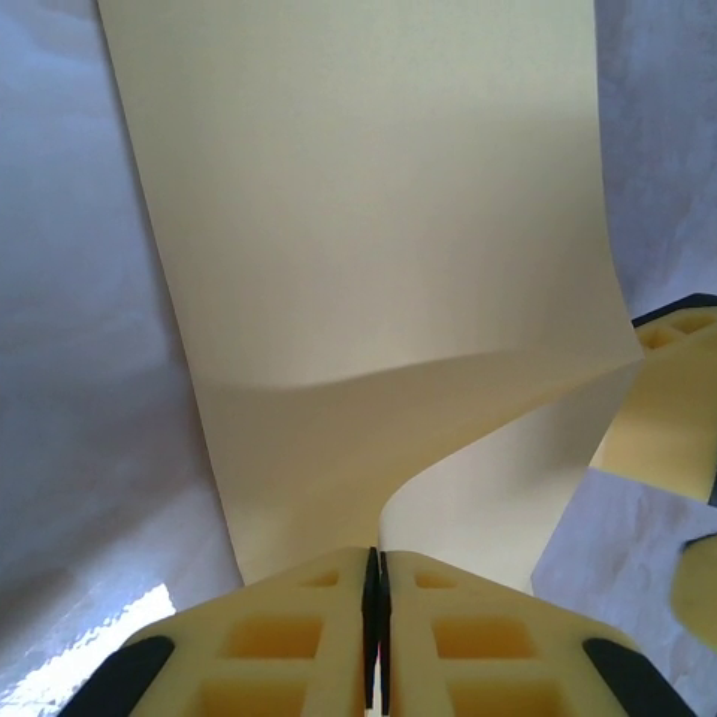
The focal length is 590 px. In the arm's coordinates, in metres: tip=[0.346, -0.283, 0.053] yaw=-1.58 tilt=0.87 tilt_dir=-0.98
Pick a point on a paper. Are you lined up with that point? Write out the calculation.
Paper: at (353, 223)
Spot straight below the gripper: (259, 531)
Offset right in the picture ≈ 0.020 m
Offset up in the picture ≈ 0.065 m
Picture right, in the arm's axes = (cos(yaw), sin(yaw)) = (cos(-1.58), sin(-1.58)) = (-0.009, -1.000)
Picture up, in the arm's axes = (-sin(yaw), cos(yaw)) = (1.000, -0.009)
Move = offset right × picture right + offset up × picture up = 0.020 × (-0.009, -1.000) + 0.065 × (1.000, -0.009) = (0.065, -0.021) m
Goal = tip + move = (0.346, -0.283) + (0.065, -0.021) = (0.411, -0.304) m
Length of the move = √(0.065² + (-0.021)²) = 0.068 m
Lined up (within 0.02 m)? 0.068 ≥ 0.02, so no
